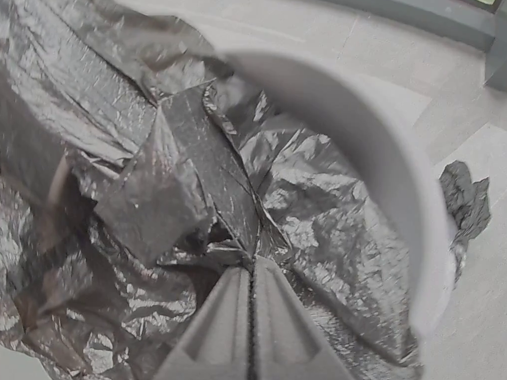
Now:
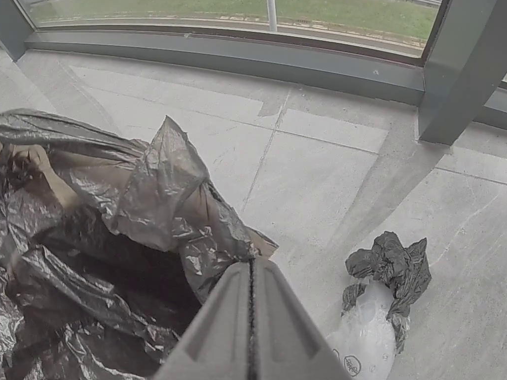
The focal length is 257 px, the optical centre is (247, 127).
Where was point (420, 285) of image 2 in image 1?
[482, 222]
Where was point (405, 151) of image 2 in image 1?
[471, 93]
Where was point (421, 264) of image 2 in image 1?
[484, 201]
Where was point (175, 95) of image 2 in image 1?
[234, 12]
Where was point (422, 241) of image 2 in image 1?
[486, 180]
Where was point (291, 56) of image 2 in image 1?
out of view
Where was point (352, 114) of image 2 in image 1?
[420, 49]
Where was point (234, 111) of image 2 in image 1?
[298, 31]
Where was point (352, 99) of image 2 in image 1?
[420, 34]
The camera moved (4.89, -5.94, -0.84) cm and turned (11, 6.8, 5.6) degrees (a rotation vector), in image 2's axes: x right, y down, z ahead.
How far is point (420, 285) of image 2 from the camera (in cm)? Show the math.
Match in image 1: (482, 222)
Lens distortion: too large to triangulate
Depth ≈ 23.6 cm
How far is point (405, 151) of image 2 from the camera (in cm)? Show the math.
Match in image 1: (471, 93)
Lens distortion: too large to triangulate
Depth ≈ 38.2 cm
